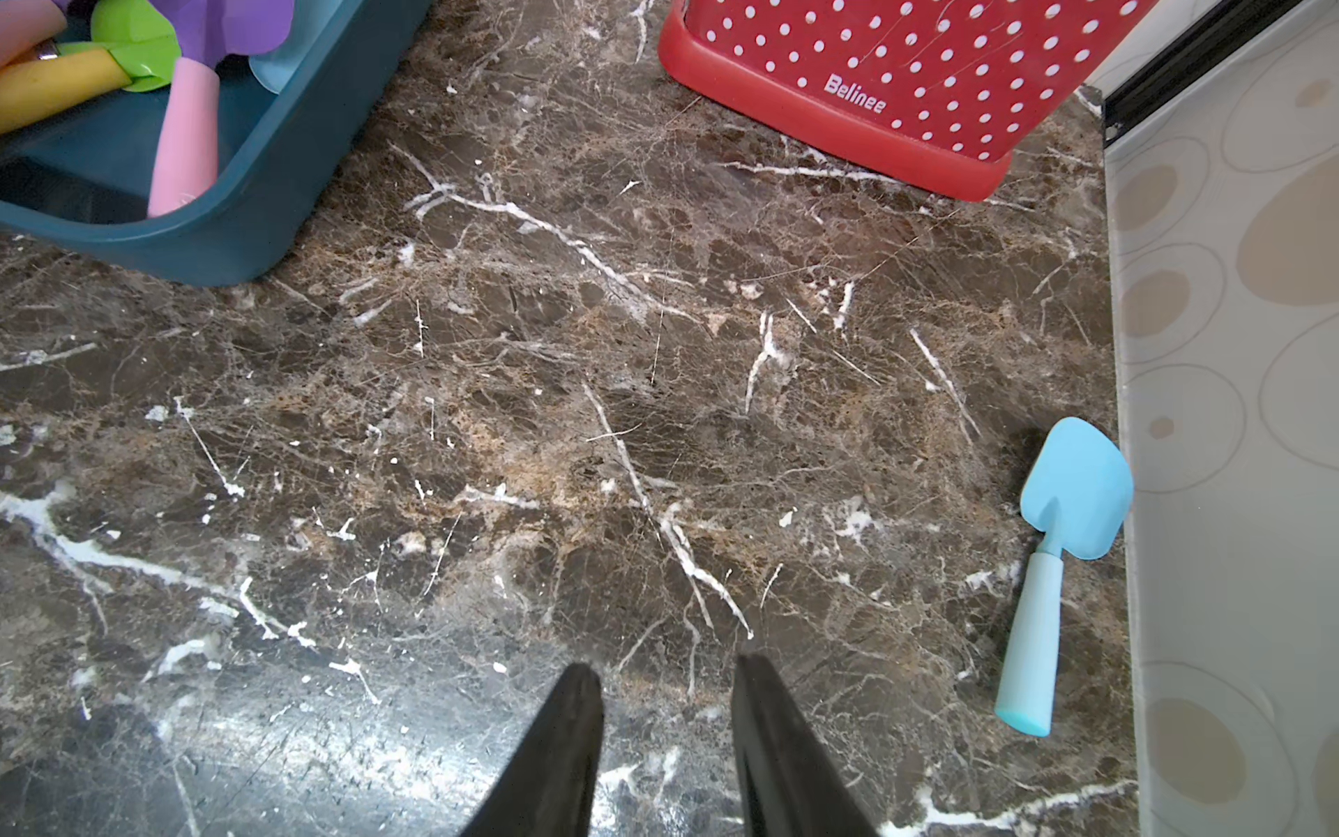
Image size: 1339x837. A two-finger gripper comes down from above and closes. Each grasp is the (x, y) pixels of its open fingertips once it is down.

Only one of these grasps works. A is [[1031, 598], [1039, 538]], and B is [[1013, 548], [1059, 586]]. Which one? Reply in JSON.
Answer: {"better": "B", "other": "too_narrow"}

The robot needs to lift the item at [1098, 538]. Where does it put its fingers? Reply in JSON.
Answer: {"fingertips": [[1001, 532], [1074, 580]]}

